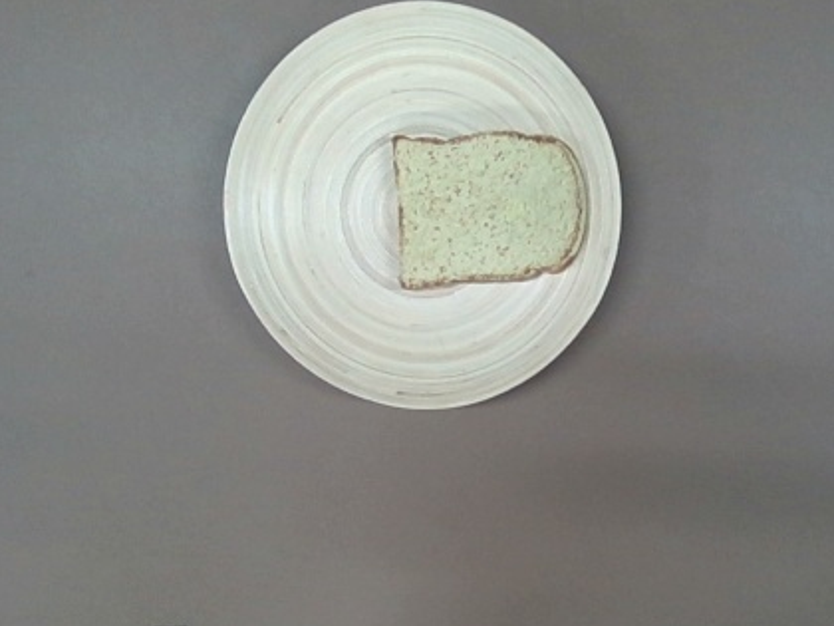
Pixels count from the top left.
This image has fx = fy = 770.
How far does the plate at (423, 68) lie from the point of view of this shot in mm?
584 millimeters.

Planning a pinch grasp: is the plate at (423, 68) narrower than the 500 millimeters finger gap?
Yes.

Compared to 60 millimeters, is the bread at (489, 199) wider?
Yes.

